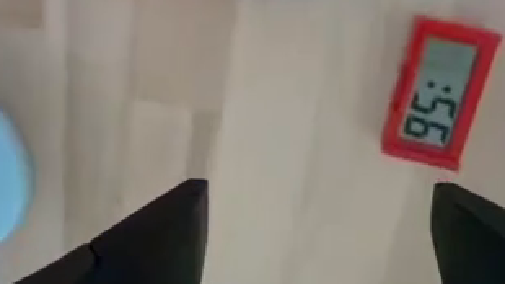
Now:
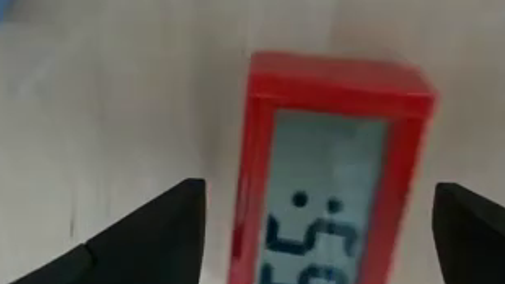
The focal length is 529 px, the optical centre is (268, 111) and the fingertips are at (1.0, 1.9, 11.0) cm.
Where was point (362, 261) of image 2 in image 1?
[457, 121]
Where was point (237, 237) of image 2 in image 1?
[396, 100]
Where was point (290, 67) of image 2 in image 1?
[436, 18]
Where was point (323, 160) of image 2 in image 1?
[444, 65]
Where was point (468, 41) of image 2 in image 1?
out of view
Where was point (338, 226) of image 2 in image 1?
[447, 100]
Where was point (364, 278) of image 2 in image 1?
[456, 130]
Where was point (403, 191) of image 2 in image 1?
[481, 85]
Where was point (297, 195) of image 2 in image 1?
[430, 82]
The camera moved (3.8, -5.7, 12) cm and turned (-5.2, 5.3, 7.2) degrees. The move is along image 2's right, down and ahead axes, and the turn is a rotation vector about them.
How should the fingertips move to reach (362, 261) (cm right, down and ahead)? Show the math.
Match in image 1: (457, 121)
Lens distortion: small
With the camera's turn undone = (457, 121) rotated by (5.2, -5.3, -7.2) degrees = (401, 53)
Parallax in y = 53 - 261 = -208 px
Pixels from centre = 53 - 111 = -58 px
Depth = (focal length · move down - pixels from centre · move ahead) / parallax = (529 · (-5.7) - (-58) · 12) / (-208) = (-3015.3 - (-696)) / (-208) = -2319.3 / (-208) = 11.2 cm
Right of the camera = (x - centre x) · depth / focal length = (362 - 268) · 11.2 / 529 = 2.0 cm
Down from the camera = (y - centre y) · depth / focal length = (261 - 111) · 11.2 / 529 = 3.2 cm
Offset = (right, down, depth) - fingertips = (2.0, 3.2, 11.2) - (1.0, 1.9, 11.0) = (1.0, 1.3, 0.2) cm
Between the fingers? maybe
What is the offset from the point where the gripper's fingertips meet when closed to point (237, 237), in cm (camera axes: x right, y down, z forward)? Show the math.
Match in image 1: (396, 100)
Lens distortion: small
With the camera's turn undone = (396, 100) rotated by (5.2, -5.3, -7.2) degrees = (341, 40)
Parallax in y = 40 - 237 = -197 px
Pixels from centre = 40 - 111 = -71 px
Depth = (focal length · move down - pixels from centre · move ahead) / parallax = (529 · (-5.7) - (-71) · 12) / (-197) = (-3015.3 - (-852)) / (-197) = -2163.3 / (-197) = 11.0 cm
Right of the camera = (x - centre x) · depth / focal length = (237 - 268) · 11.0 / 529 = -0.6 cm
Down from the camera = (y - centre y) · depth / focal length = (237 - 111) · 11.0 / 529 = 2.6 cm
Offset = (right, down, depth) - fingertips = (-0.6, 2.6, 11.0) - (1.0, 1.9, 11.0) = (-1.6, 0.7, 0.0) cm
Between the fingers? yes
